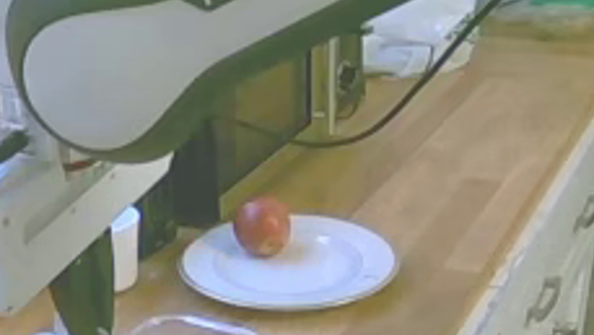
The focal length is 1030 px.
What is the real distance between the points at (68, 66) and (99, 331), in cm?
30.5
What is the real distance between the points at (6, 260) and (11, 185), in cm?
4.4
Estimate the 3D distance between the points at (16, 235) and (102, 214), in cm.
8.9
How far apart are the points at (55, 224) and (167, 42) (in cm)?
21.4
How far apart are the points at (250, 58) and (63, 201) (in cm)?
22.8
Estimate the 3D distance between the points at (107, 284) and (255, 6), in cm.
32.8
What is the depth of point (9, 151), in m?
0.591
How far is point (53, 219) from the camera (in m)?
0.626
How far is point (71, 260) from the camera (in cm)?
67.2
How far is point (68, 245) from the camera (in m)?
0.648
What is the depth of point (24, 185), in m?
0.594
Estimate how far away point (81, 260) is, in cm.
68.1
